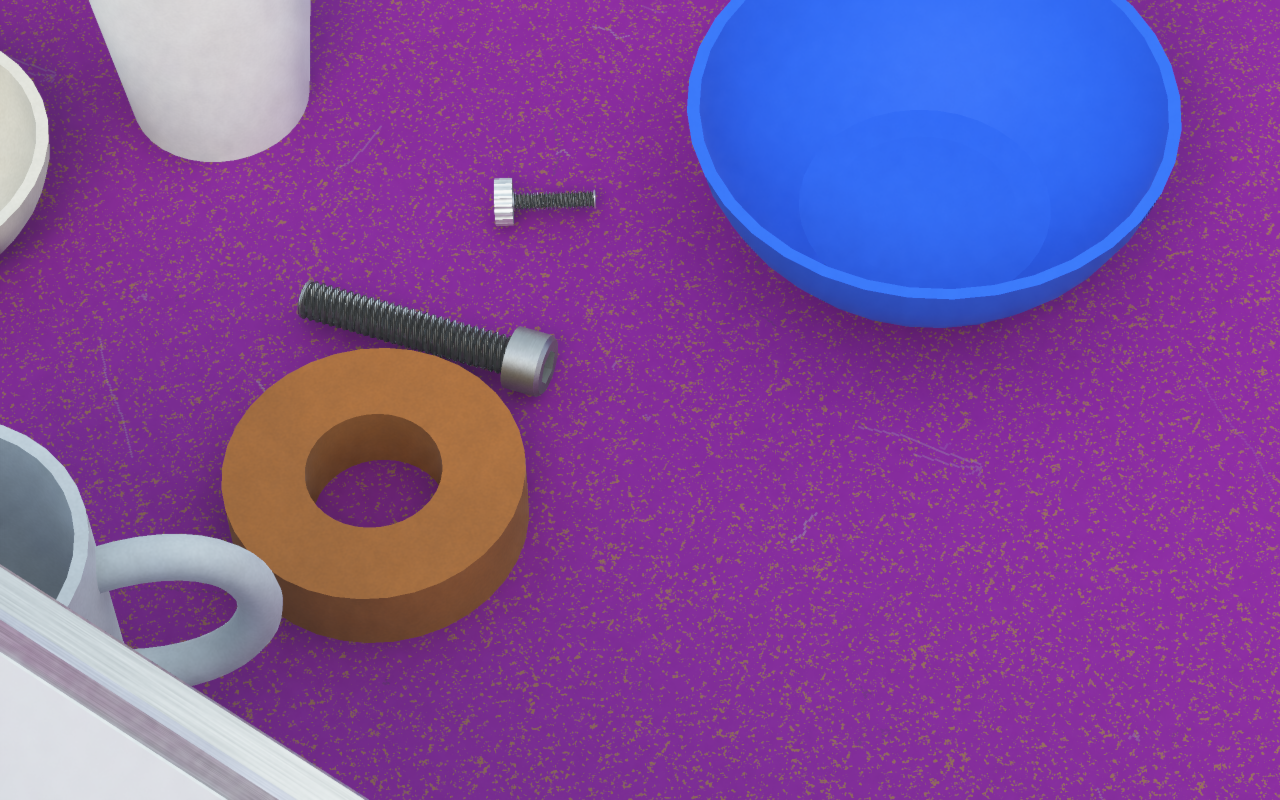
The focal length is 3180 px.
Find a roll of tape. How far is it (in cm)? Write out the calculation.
Position in the image: (407, 555)
Edge pixels: (229, 524), (525, 465)
Apparent size = sqrt((525 - 229)^2 + (524 - 465)^2) = 302 px
Real size ≈ 6.9 cm
Depth = focal length * real size / apparent size = 3180 * 6.9 / 302 = 72.7 cm
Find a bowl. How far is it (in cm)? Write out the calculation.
Position in the image: (934, 146)
Edge pixels: (700, 164), (1173, 164)
Apparent size = 1173 - 700 = 473 px
Real size ≈ 11.2 cm
Depth = focal length * real size / apparent size = 3180 * 11.2 / 473 = 75.3 cm
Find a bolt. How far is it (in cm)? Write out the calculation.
Position in the image: (437, 336)
Edge pixels: (299, 296), (554, 368)
Apparent size = sqrt((554 - 299)^2 + (368 - 296)^2) = 265 px
Real size ≈ 6.5 cm
Depth = focal length * real size / apparent size = 3180 * 6.5 / 265 = 78.0 cm
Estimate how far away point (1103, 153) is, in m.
0.791
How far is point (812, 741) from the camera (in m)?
0.714
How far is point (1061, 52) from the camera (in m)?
0.802
